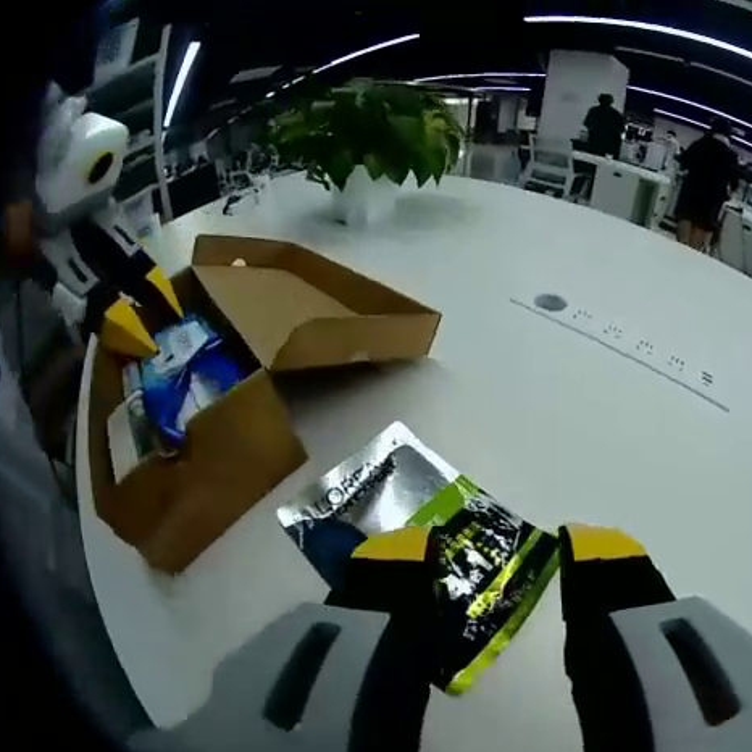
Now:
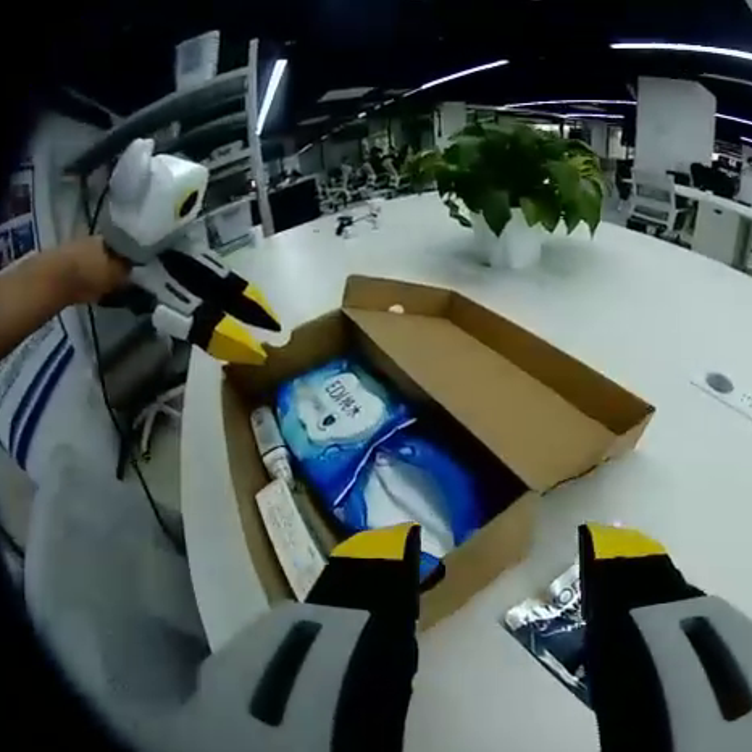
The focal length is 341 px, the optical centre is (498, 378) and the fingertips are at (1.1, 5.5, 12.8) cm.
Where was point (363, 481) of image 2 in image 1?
[182, 398]
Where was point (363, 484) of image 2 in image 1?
[182, 401]
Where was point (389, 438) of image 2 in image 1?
[199, 358]
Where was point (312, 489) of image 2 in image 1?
[151, 413]
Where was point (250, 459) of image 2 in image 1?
[114, 399]
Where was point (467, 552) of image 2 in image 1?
[208, 422]
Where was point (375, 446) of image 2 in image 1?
[189, 366]
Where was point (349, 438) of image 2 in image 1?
[179, 366]
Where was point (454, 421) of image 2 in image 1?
[237, 335]
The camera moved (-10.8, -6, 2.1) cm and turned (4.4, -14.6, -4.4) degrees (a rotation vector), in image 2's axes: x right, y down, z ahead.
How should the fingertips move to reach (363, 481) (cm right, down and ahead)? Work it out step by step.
In image 1: (182, 398)
Lens distortion: too large to triangulate
Depth ≈ 22.2 cm
Right of the camera ≈ -9.6 cm
Down from the camera ≈ 7.4 cm
From the fingertips = (right, down, depth) - fingertips = (-9.6, 7.4, 22.2) - (1.1, 5.5, 12.8) = (-10.7, 1.9, 9.4) cm
Between the fingers? no
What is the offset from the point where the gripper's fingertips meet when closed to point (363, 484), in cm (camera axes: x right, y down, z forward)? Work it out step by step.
In image 1: (182, 401)
Lens distortion: too large to triangulate
Depth ≈ 22.1 cm
Right of the camera ≈ -9.6 cm
Down from the camera ≈ 7.6 cm
From the fingertips = (right, down, depth) - fingertips = (-9.6, 7.6, 22.1) - (1.1, 5.5, 12.8) = (-10.7, 2.1, 9.3) cm
Between the fingers? no
